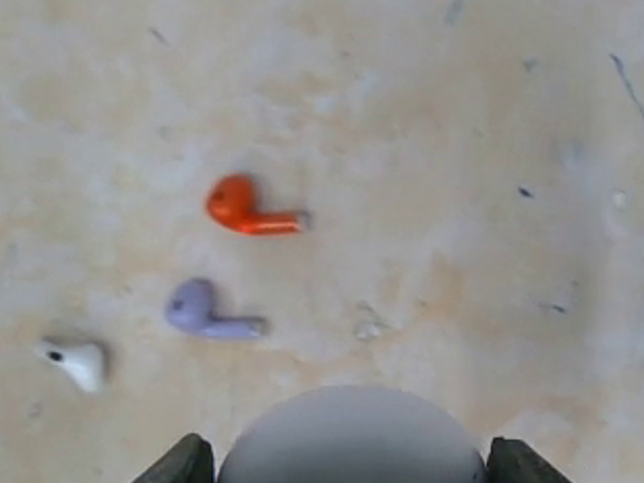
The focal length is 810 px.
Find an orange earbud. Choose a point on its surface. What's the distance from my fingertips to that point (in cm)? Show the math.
Where the fingertips would meet: pixel (364, 453), depth ~ 14.9 cm
Orange earbud: pixel (230, 202), depth ~ 25.4 cm
Ahead = object depth - fingertip depth = 25.4 - 14.9 = 10.5 cm
Right of the fingertips ~ -4.4 cm
Down from the fingertips ~ -6.4 cm
Total distance = sqrt(ahead**2 + right**2 + down**2) = sqrt(10.5**2 + (-4.4)**2 + (-6.4)**2) = 13.1 cm
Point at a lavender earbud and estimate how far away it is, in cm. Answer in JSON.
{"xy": [189, 309], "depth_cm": 26.5}
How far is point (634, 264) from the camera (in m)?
0.22
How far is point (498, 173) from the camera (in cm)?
23.4
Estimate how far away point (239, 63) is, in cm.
25.7
